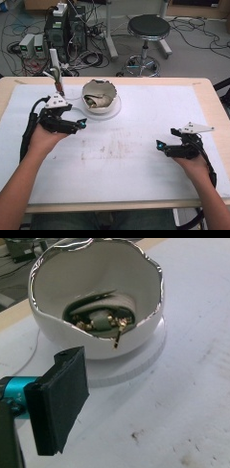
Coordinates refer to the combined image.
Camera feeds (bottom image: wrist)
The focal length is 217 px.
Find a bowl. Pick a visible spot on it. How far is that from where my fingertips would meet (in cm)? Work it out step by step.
Where the fingertips would meet: at (162, 371), depth: about 11.4 cm
Bowl: at (97, 344), depth: about 19.3 cm
Ahead = object depth - fingertip depth = 19.3 - 11.4 = 7.9 cm
Right of the fingertips: about -5.1 cm
Down from the fingertips: about -1.9 cm
Straight-line distance = sqrt(ahead^2 + right^2 + down^2) = sqrt(7.9^2 + (-5.1)^2 + (-1.9)^2) = 9.6 cm
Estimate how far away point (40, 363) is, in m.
0.250
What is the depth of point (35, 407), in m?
0.069
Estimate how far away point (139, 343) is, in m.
0.222
